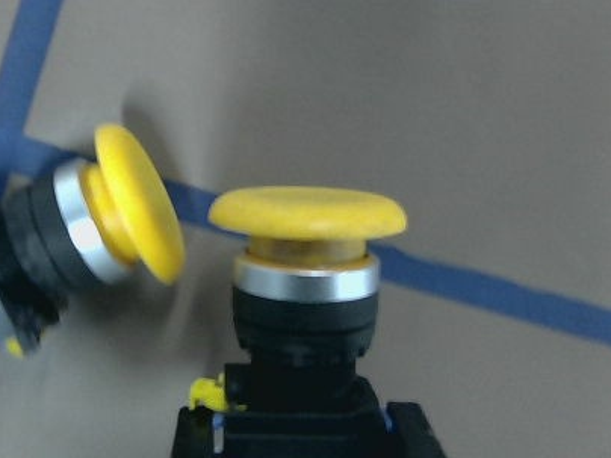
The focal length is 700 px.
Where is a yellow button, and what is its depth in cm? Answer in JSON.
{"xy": [307, 215], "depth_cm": 12.7}
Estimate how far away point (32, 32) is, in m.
0.17
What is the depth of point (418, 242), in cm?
18.4
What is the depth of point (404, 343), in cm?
18.4
